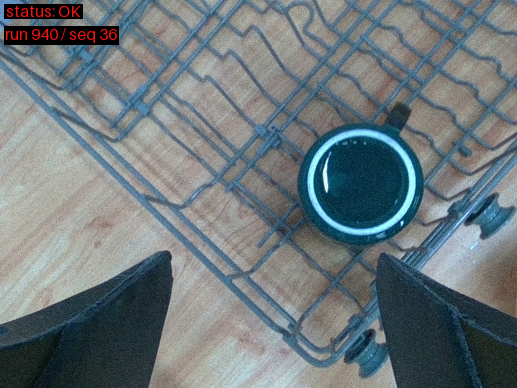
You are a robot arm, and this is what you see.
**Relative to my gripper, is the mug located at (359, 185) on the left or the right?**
right

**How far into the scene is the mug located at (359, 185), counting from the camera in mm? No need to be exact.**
252 mm

